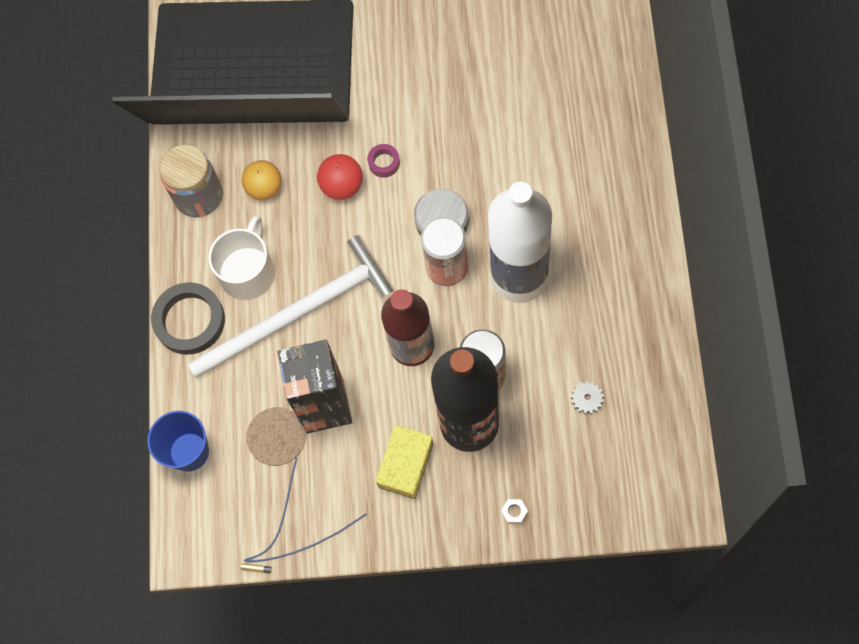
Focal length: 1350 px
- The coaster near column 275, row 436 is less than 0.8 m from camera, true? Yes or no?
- No.
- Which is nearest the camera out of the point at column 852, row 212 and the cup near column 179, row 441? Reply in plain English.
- The cup near column 179, row 441 is closest.
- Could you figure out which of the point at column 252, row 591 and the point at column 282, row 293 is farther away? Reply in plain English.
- The point at column 252, row 591.
